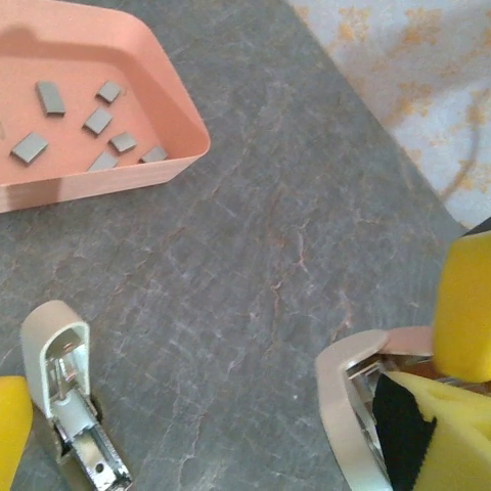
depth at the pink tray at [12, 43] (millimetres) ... 270
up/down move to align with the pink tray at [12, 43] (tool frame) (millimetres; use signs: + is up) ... 78
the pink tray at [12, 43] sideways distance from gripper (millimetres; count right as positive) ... -129
